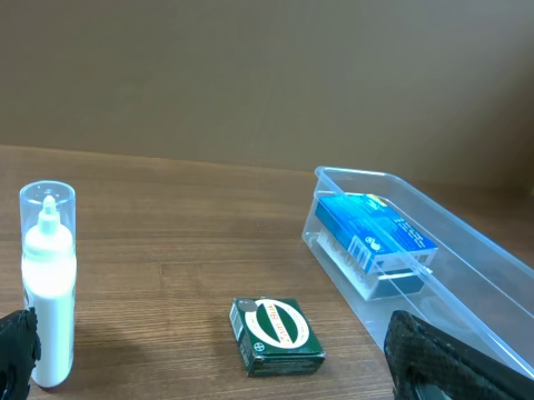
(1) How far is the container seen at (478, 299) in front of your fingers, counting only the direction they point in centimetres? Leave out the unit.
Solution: 21.9
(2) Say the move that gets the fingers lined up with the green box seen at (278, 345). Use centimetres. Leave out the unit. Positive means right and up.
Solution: (5.1, -15.7)
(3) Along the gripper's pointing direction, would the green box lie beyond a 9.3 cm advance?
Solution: yes
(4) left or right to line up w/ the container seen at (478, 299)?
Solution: right
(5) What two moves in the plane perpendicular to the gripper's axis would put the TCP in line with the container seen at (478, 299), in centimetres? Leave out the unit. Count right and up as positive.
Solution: (27.5, -18.4)
